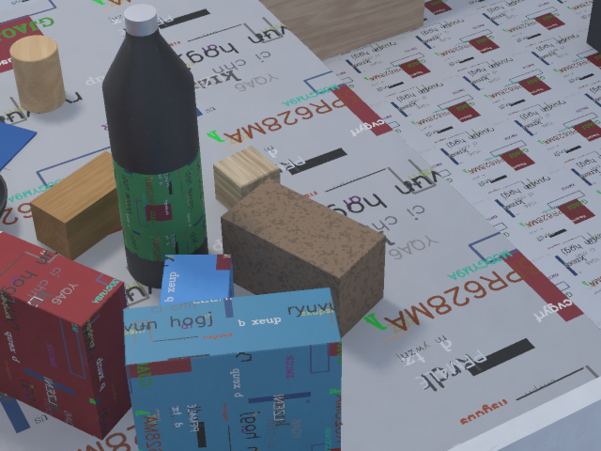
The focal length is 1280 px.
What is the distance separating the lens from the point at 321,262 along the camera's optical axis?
124.3cm

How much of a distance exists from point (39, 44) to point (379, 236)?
54.0 cm

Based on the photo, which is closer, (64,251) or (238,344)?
(238,344)

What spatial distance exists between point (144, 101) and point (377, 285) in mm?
308

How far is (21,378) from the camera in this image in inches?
47.32

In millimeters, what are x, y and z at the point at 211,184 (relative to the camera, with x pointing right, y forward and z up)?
(-102, 1473, 47)

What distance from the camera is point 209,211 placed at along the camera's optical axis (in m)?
1.437

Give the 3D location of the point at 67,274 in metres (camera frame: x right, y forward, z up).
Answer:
(-0.208, 1.140, -0.044)

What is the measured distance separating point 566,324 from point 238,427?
41.5 centimetres

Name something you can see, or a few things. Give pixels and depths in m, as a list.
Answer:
- block (78,209): 1.359 m
- box (304,251): 1.256 m

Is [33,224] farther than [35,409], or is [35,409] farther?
[33,224]

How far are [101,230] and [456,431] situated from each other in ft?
1.496

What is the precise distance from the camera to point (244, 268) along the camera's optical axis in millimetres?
1320

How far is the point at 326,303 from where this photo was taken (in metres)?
1.024

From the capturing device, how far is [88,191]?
1381 millimetres

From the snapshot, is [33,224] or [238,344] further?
[33,224]

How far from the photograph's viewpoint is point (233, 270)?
52.59 inches

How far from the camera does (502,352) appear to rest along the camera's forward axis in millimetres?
1270
